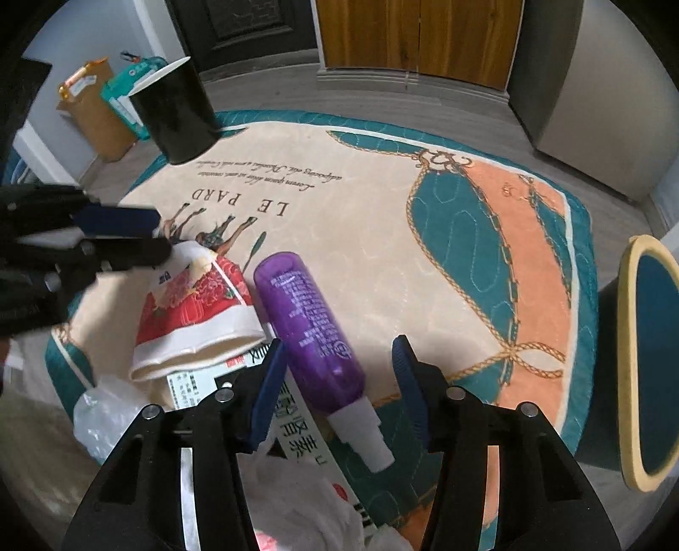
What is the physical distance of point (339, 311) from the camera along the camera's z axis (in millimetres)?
156

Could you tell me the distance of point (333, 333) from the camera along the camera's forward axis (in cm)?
12.6

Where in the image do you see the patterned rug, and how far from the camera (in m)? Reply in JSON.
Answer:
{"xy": [381, 212], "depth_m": 0.184}

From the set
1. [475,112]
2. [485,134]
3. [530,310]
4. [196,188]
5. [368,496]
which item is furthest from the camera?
[475,112]

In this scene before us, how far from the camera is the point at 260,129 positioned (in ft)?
0.80

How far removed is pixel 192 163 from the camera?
240mm

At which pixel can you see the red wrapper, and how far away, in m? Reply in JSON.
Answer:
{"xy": [191, 314], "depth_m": 0.121}

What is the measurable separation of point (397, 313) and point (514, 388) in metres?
0.09

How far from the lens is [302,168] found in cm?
21.2

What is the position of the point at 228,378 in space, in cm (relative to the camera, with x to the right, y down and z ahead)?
(-5.7, 4.9, 11.7)

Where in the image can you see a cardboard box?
(93, 115)

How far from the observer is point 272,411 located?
85 millimetres

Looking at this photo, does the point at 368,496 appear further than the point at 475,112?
No

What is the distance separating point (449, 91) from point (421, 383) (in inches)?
35.50

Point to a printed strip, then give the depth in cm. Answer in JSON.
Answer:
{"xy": [305, 441], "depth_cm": 10.3}

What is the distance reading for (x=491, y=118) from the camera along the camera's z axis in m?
0.60

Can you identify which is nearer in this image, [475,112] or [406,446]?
[406,446]

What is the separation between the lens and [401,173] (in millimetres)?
198

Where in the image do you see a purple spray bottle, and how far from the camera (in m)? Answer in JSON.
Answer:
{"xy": [314, 331], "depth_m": 0.122}

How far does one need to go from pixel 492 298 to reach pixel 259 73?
133.9 cm

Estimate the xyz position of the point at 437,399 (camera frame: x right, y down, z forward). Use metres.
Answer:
(0.030, 0.037, 0.071)

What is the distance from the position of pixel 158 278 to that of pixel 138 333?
1.53 inches
